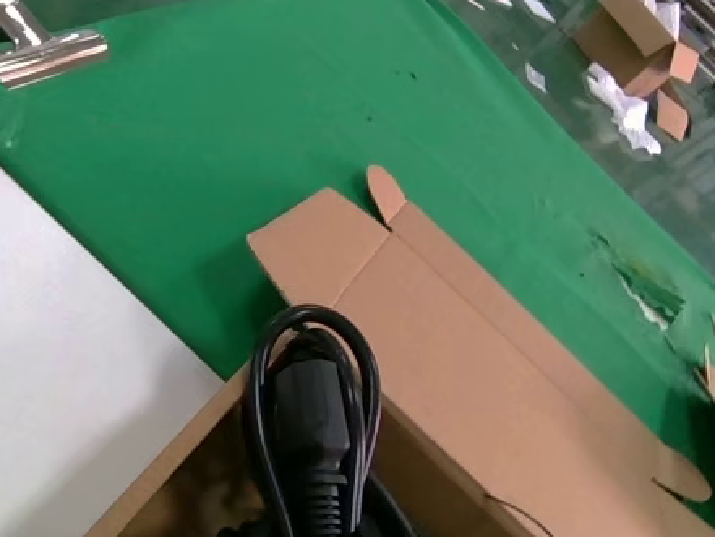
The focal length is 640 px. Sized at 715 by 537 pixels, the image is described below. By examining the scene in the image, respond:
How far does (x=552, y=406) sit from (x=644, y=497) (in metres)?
0.076

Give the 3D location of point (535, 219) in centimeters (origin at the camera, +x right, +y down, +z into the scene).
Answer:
(15.0, -4.1, 56.2)

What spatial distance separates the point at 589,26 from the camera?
4.228 metres

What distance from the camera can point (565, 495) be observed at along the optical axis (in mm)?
308

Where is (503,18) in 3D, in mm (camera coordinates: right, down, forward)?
(801, -1385, 3710)

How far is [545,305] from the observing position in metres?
0.484

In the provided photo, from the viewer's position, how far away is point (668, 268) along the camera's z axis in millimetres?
682

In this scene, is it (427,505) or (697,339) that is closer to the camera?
(427,505)

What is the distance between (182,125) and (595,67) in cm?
421.5

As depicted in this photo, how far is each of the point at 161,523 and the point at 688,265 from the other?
67.6cm

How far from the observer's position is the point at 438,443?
253mm

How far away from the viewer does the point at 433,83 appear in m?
0.599

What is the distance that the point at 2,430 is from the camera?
0.206m

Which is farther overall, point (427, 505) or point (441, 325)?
point (441, 325)

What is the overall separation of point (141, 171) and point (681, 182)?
4.276m

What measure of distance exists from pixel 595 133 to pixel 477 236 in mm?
3387

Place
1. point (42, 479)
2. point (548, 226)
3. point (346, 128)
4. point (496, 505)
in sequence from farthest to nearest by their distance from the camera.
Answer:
1. point (548, 226)
2. point (346, 128)
3. point (496, 505)
4. point (42, 479)

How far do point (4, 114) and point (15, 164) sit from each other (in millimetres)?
29

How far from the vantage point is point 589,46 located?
4237 millimetres

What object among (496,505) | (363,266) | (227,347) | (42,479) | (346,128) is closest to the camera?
(42,479)

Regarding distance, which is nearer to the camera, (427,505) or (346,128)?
(427,505)

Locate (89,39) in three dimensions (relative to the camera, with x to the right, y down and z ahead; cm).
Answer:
(-14.6, -12.5, 34.1)

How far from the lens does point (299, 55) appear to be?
1.578ft
